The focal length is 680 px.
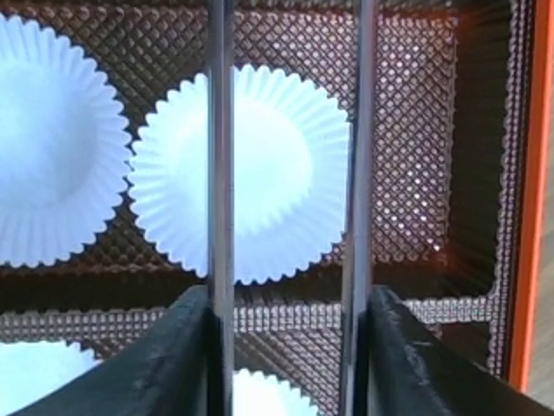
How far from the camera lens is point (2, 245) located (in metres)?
0.208

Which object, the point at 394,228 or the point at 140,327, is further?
the point at 394,228

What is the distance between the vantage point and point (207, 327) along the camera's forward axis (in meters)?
0.136

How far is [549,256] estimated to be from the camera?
0.273 meters

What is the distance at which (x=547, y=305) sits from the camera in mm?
276

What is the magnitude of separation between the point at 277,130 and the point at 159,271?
0.062m

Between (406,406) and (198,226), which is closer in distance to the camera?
(406,406)

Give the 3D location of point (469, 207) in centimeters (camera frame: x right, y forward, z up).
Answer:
(6.7, 23.5, 0.0)

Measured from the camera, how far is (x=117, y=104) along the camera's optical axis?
207 mm

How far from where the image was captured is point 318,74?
0.232 meters

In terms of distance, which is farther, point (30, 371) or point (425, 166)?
point (425, 166)

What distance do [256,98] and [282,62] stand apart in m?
0.025

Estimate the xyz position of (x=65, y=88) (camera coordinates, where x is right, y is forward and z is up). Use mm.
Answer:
(-62, 204, 35)

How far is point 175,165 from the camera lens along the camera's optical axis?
8.32 inches

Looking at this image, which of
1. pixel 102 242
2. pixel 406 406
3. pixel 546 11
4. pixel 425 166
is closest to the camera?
pixel 406 406

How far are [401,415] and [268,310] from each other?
10.8 centimetres

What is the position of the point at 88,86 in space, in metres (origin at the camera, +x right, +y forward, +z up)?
(-0.056, 0.205, 0.036)

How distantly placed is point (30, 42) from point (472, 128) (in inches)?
5.63

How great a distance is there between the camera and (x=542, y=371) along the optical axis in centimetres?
28.1

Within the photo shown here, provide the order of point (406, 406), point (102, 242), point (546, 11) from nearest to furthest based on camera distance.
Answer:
point (406, 406) < point (546, 11) < point (102, 242)

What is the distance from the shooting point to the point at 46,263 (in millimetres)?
213

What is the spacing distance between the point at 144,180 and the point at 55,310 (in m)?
0.047

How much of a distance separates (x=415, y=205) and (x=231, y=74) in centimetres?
8.2
